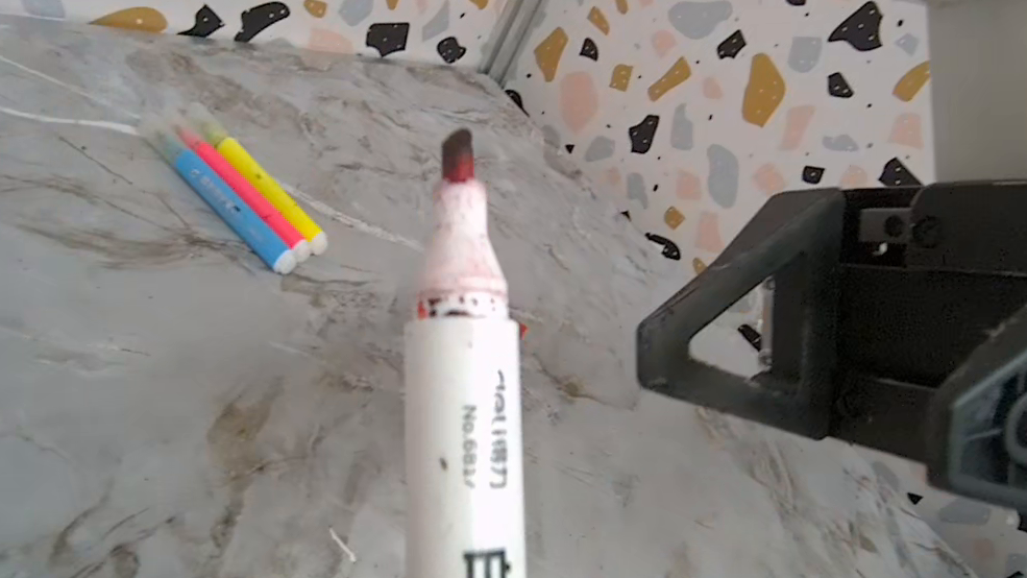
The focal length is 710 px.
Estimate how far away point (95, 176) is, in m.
0.400
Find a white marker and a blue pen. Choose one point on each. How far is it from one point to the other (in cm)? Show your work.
White marker: at (466, 455), depth ≈ 8.0 cm
Blue pen: at (210, 186), depth ≈ 42.5 cm
Difference in the image plane ≈ 19.5 cm
Depth difference = 42.5 - 8.0 = 34.5 cm
Straight-line distance = √(difference in the image plane² + depth difference²) = √(19.5² + 34.5²) = 39.6 cm
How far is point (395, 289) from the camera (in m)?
0.464
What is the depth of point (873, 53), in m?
0.631
